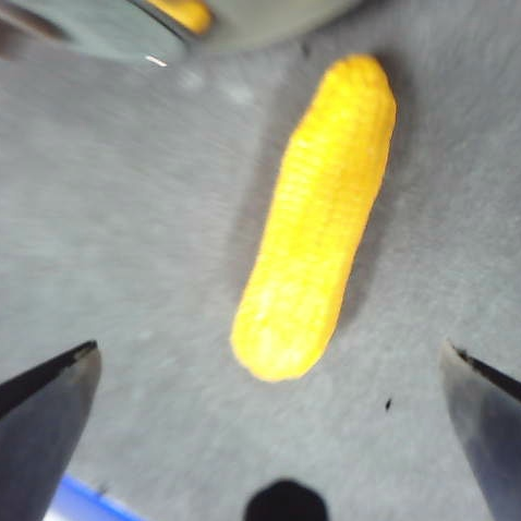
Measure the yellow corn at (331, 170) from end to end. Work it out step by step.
True span ≈ 13.7 cm
Opposite edges: (264, 380), (368, 56)
Apparent span = √((368 - 264)² + (380 - 56)²) = 340 px
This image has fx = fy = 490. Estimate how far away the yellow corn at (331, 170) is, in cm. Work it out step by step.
Distance = focal length · true span / apparent span = 490 · 13.7 / 340 = 19.7 cm
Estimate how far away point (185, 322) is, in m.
0.25
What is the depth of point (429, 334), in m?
0.22
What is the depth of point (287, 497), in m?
0.25
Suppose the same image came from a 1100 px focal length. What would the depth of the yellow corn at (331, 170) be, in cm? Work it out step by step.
Distance = focal length · true span / apparent span = 1100 · 13.7 / 340 = 44.3 cm
